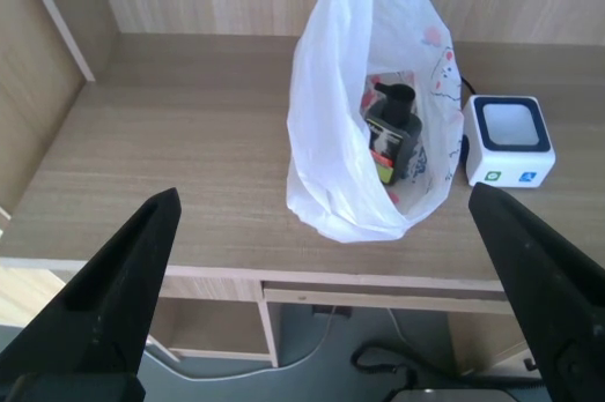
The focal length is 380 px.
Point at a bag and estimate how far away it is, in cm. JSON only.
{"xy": [348, 61], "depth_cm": 36.7}
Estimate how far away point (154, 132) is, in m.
0.541
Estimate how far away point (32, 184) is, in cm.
49.4
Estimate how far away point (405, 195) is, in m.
0.463
